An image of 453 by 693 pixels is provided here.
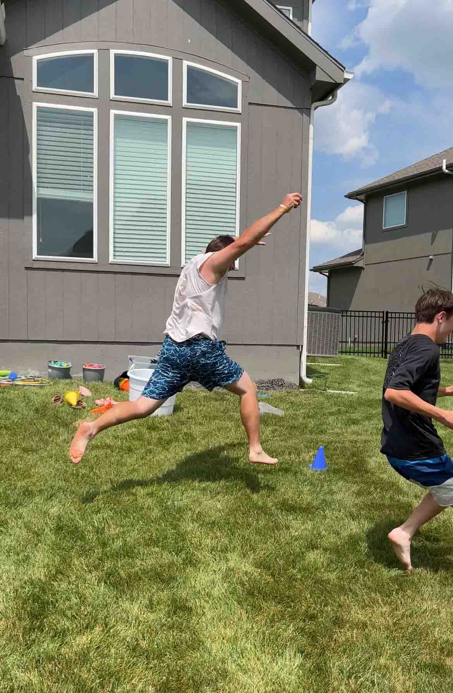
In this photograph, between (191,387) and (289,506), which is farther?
(191,387)

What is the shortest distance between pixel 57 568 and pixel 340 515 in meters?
1.92

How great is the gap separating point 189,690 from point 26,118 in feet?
26.8

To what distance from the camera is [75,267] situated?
8.23 meters

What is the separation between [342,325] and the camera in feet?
72.8

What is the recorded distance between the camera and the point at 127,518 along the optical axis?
352 centimetres

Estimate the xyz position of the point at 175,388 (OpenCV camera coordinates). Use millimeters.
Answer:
(-396, 326, 4105)

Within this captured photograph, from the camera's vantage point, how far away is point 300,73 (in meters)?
8.81

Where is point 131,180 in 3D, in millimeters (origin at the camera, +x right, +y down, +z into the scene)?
(-1521, -2651, 8500)

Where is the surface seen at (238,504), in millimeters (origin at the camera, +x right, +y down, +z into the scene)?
(85, 1135, 3818)

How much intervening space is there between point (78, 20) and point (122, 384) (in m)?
5.62

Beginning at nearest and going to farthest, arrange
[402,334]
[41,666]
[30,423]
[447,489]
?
1. [41,666]
2. [447,489]
3. [30,423]
4. [402,334]

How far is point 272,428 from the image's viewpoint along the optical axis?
20.0ft

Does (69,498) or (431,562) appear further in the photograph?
(69,498)

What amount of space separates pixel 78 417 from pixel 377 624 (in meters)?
4.32

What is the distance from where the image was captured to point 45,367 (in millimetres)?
8328

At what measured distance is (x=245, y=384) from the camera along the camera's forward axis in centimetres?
420

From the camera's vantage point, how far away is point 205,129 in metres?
8.65

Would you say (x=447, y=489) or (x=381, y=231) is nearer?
(x=447, y=489)

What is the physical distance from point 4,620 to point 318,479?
2.70m

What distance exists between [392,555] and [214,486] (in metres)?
1.46

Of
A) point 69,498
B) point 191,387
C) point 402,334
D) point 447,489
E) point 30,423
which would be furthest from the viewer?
point 402,334

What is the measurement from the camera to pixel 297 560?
10.1 ft
